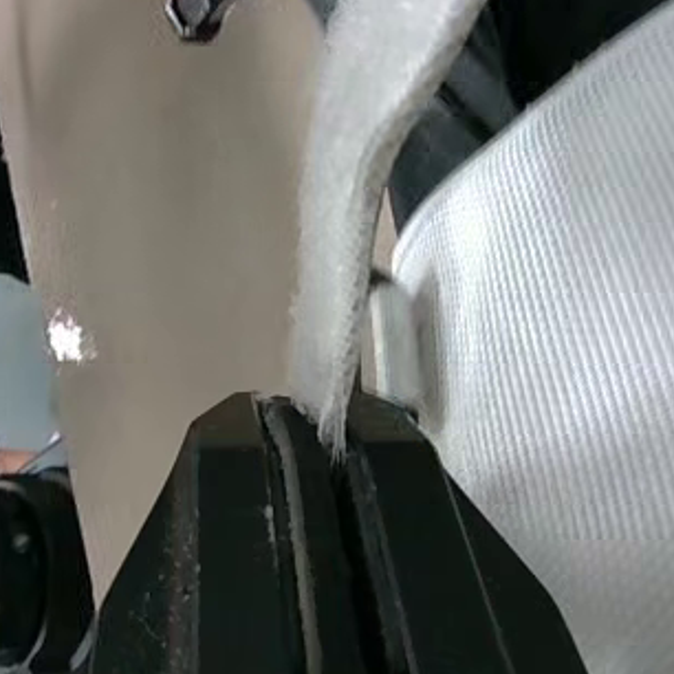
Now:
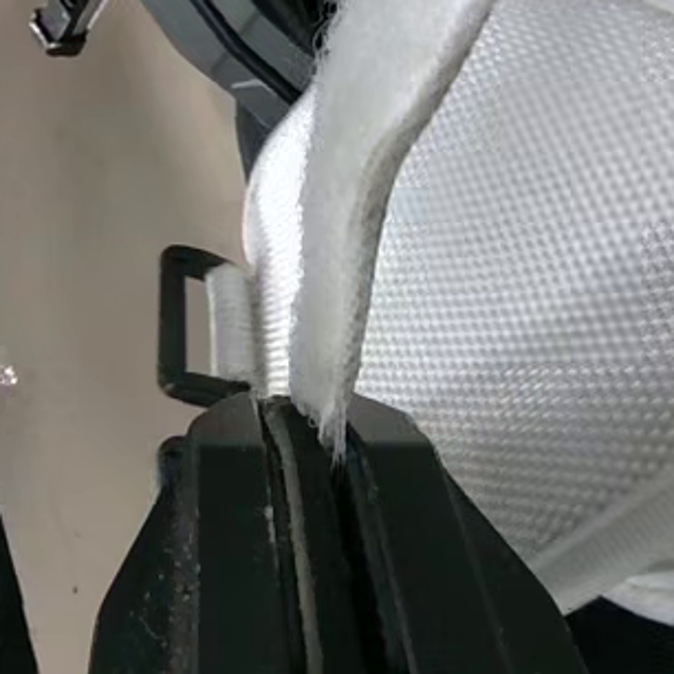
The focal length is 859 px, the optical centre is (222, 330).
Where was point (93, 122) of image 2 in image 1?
[205, 114]
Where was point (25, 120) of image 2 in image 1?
[128, 102]
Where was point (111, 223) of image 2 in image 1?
[216, 220]
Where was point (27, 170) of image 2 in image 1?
[127, 154]
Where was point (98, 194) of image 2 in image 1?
[203, 189]
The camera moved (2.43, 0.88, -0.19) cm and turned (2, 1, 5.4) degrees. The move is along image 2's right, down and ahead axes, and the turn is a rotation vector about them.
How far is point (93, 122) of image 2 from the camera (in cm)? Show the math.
Same point in image 1: (205, 114)
Lens distortion: small
With the camera's turn undone = (205, 114) rotated by (-2, -1, -5.4) degrees = (172, 149)
Disparity in x = 172 - 93 = 79 px
Pixels from centre = 172 - 222 = -50 px
Depth = (focal length · move right - pixels from centre · move ahead) / disparity = (859 · 2.43 - (-50) · (-0.19)) / 79 = (2087.37 - 9.5) / 79 = 2077.87 / 79 = 26.3 cm
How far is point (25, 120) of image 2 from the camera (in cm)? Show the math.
Same point in image 1: (128, 102)
Lens distortion: small
With the camera's turn undone = (128, 102) rotated by (-2, -1, -5.4) degrees = (94, 144)
Disparity in x = 94 - 25 = 69 px
Pixels from centre = 94 - 222 = -128 px
Depth = (focal length · move right - pixels from centre · move ahead) / disparity = (859 · 2.43 - (-128) · (-0.19)) / 69 = (2087.37 - 24.32) / 69 = 2063.05 / 69 = 29.9 cm
